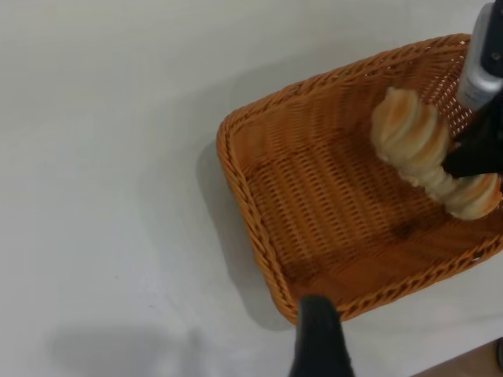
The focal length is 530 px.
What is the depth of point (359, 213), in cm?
55.1
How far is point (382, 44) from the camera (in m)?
0.611
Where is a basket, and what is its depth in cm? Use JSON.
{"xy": [249, 197], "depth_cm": 45.2}
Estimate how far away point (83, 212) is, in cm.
51.6
